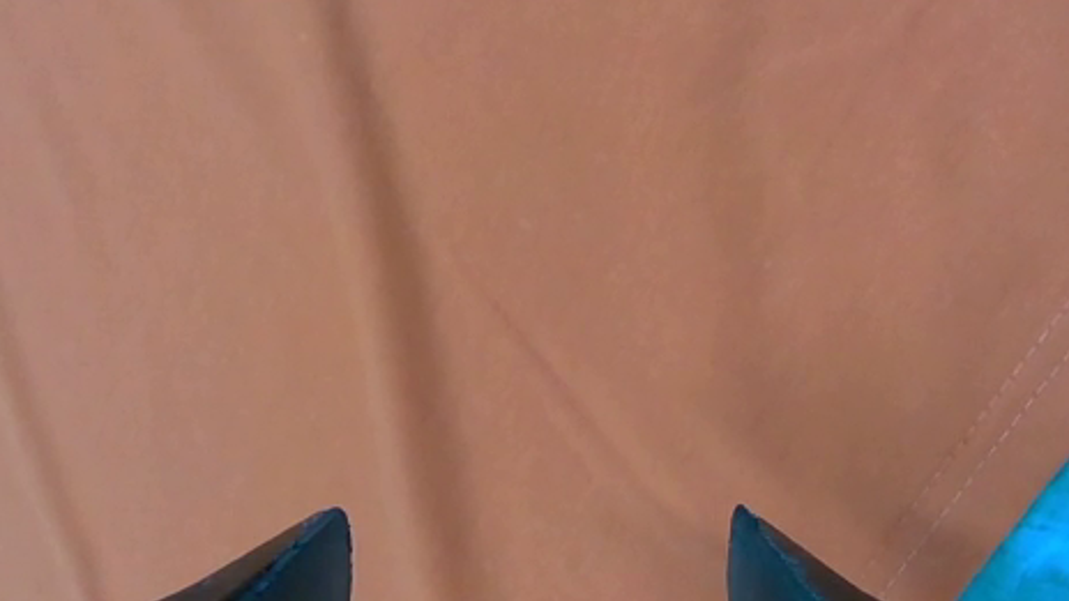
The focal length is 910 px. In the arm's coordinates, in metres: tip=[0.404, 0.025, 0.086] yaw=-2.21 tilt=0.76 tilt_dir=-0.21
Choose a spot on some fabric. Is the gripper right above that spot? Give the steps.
Fabric: pixel (535, 219)
Spot straight below the gripper: (660, 443)
Error right in the image ≈ -0.032 m
Error up in the image ≈ 0.053 m
Image right, in the arm's axes = (cos(yaw), sin(yaw)) = (cos(-2.21), sin(-2.21)) = (-0.597, -0.803)
Image up, in the arm's axes = (-sin(yaw), cos(yaw)) = (0.803, -0.597)
Move = error right * image right + error up * image up = -0.032 * (-0.597, -0.803) + 0.053 * (0.803, -0.597) = (0.062, -0.006) m
Target = tip + move = (0.404, 0.025) + (0.062, -0.006) = (0.466, 0.019) m
Length of the move = sqrt(0.062^2 + (-0.006)^2) = 0.062 m
Lined up (within 0.02 m)? 0.062 >= 0.02, so no
